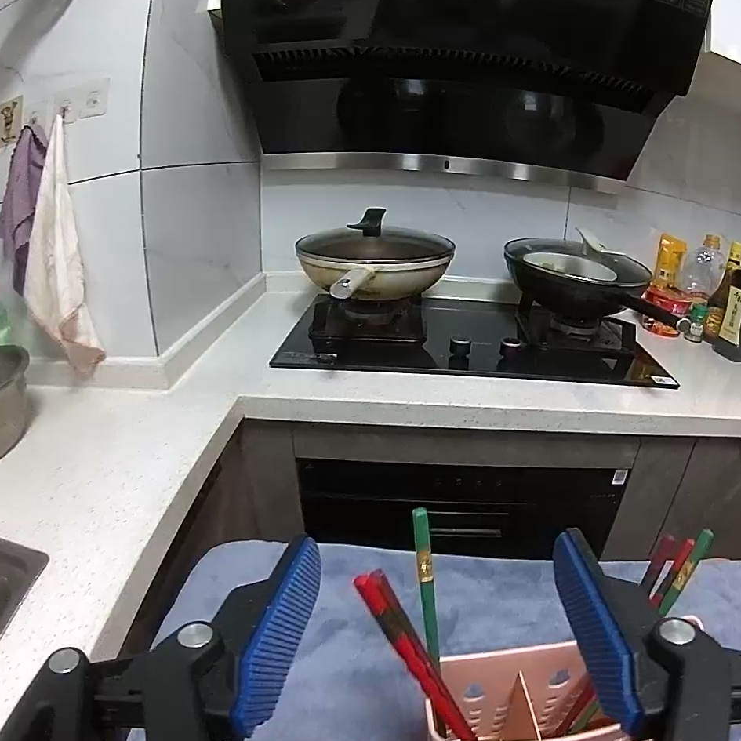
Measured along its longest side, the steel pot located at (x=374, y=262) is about 12 inches.
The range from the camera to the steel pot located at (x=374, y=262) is 32 inches.
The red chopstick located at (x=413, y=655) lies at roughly 9 inches from the camera.
